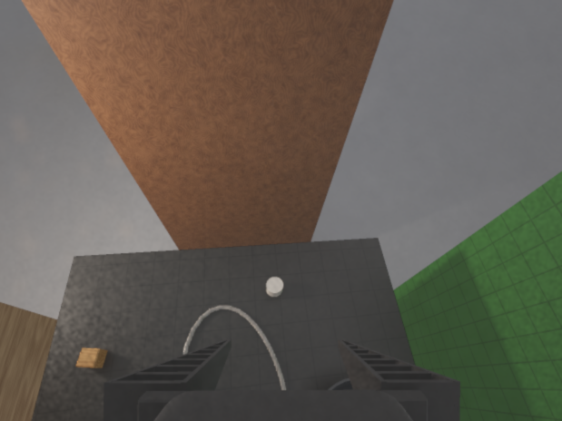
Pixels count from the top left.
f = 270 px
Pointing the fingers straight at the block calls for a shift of 0.25m to the left and 0.09m down.
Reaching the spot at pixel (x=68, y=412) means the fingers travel 0.27m to the left, 0.15m down and 0.19m forward.
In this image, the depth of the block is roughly 0.35m.
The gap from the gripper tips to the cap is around 0.26m.
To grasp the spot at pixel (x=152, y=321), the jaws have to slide left.
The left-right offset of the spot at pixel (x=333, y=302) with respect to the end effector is 0.08m to the right.
